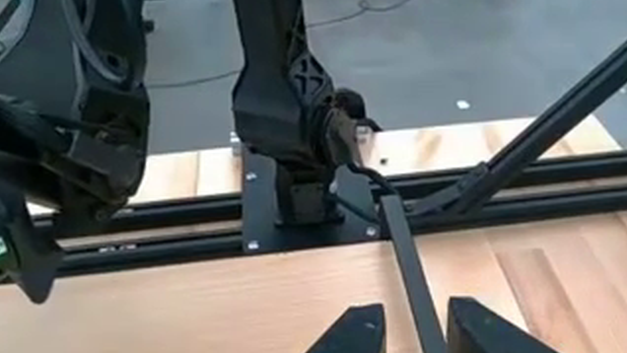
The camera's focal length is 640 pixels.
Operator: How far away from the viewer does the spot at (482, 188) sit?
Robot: Close to 0.576 metres.
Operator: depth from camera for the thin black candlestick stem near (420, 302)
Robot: I'd estimate 0.298 metres.
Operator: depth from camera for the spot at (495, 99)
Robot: 2.518 metres, roughly.
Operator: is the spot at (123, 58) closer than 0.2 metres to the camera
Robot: no
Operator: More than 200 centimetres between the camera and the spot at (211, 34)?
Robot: yes
